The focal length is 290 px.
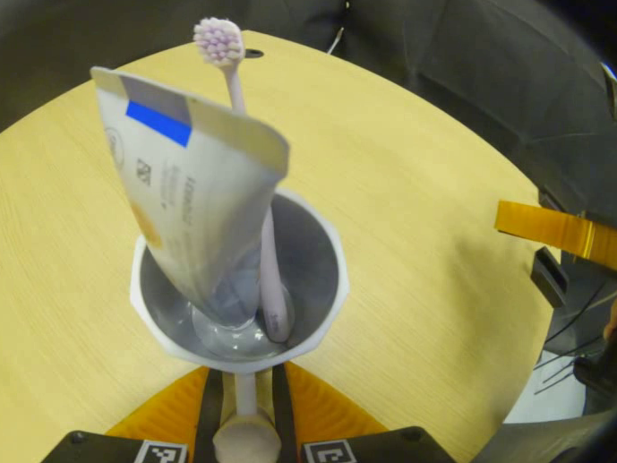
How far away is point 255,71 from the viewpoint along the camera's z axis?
386 millimetres

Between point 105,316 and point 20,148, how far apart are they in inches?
13.42

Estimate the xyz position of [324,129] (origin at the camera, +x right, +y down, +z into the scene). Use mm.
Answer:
(24, -140, 326)

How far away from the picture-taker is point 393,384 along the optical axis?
191 millimetres

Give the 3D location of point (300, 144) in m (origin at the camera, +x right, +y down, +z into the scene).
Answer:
(-0.006, -0.110, 0.303)

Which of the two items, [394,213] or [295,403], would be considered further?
[394,213]

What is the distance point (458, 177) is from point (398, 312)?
235mm

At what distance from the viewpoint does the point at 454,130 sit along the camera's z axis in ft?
1.35

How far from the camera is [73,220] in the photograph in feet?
0.66

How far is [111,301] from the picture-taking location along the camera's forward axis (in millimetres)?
176

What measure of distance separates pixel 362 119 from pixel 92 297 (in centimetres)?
38.5

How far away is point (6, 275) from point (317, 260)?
11.60 inches

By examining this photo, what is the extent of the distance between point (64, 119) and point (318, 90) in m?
0.38

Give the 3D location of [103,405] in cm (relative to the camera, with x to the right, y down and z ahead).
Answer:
(-14.4, 15.0, 13.1)

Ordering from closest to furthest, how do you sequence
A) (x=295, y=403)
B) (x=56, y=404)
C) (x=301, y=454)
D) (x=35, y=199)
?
(x=301, y=454), (x=295, y=403), (x=56, y=404), (x=35, y=199)

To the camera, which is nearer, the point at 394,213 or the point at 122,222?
the point at 122,222

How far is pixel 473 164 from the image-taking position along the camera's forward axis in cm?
36.9

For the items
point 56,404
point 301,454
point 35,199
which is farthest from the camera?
point 35,199

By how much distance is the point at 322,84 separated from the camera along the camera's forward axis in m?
0.39

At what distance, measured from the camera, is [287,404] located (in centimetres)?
9.0

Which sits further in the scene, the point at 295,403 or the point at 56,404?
the point at 56,404

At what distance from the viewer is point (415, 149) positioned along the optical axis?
345 mm

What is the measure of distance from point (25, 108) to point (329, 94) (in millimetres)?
523
